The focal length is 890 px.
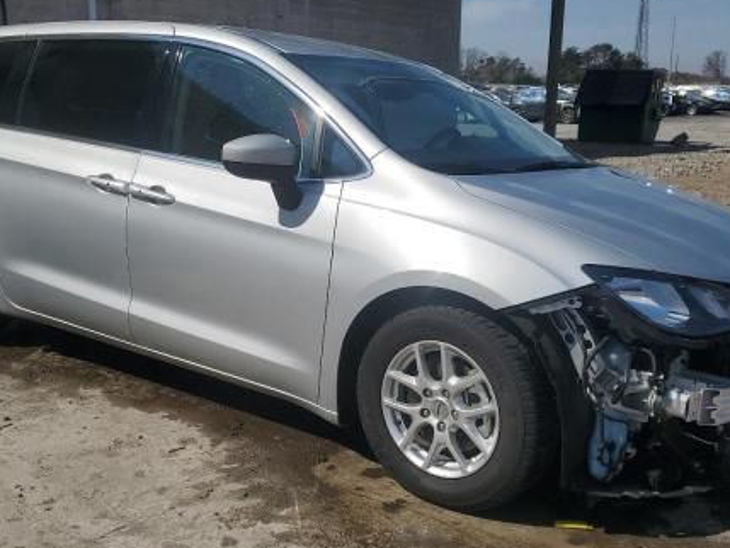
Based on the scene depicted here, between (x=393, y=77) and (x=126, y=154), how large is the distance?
1.31 m

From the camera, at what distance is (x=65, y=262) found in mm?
4384

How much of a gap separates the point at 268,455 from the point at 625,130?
20.3m

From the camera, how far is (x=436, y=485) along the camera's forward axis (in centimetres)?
334

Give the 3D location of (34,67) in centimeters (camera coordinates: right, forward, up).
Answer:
(-177, 473, 111)

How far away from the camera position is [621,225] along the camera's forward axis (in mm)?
3356

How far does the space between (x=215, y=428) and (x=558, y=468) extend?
1595 millimetres

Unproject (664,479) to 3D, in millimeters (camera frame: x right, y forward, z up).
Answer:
(1049, 3165, -719)

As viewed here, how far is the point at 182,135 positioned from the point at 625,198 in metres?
1.96

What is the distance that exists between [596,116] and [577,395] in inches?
820

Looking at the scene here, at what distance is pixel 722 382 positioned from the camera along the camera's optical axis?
3067mm

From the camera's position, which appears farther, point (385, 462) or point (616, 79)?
point (616, 79)

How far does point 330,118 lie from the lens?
11.9 ft

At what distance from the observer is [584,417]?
303cm

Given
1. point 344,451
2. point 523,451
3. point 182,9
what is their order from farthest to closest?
point 182,9 > point 344,451 > point 523,451

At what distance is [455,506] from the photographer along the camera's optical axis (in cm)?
332

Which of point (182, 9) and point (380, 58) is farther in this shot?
point (182, 9)

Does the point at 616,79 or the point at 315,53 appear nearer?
the point at 315,53

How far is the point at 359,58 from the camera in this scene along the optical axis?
4.33m

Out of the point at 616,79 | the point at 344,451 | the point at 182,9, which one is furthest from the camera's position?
the point at 616,79

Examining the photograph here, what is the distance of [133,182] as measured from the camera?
159 inches

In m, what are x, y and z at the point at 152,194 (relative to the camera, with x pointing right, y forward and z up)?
(-0.95, 3.97, 0.35)

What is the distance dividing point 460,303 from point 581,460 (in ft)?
2.23
